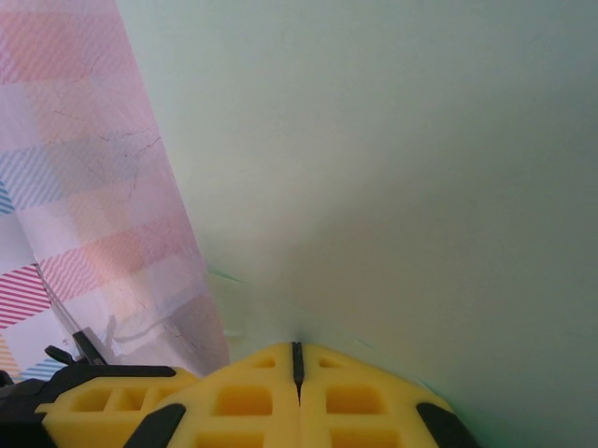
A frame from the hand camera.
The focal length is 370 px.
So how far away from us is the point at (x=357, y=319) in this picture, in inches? 3.0 inches.
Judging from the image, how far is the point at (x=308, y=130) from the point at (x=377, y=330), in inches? 1.6 inches.
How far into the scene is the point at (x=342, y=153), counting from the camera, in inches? 2.5 inches.
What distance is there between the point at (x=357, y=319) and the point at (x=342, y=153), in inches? 1.4 inches.
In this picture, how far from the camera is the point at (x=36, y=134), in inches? 9.2 inches.
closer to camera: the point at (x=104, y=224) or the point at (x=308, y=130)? The point at (x=308, y=130).
